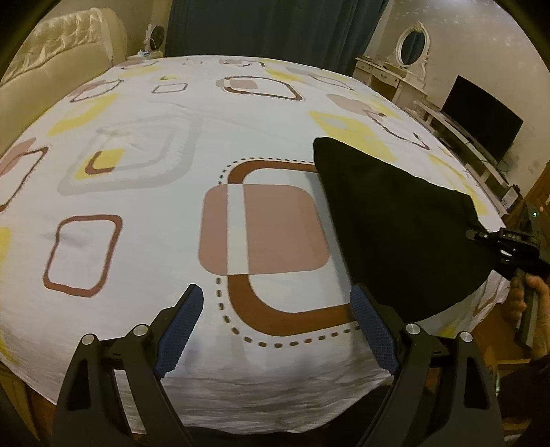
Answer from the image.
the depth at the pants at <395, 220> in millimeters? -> ~189 mm
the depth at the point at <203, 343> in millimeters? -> ~132 mm
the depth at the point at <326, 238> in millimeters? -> ~220 mm
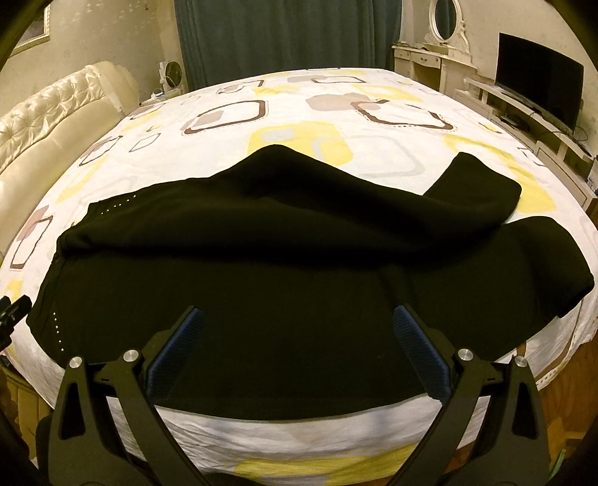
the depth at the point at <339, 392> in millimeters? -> ~124 mm
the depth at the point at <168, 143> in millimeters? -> ~487 mm
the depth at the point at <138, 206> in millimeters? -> ~255 mm
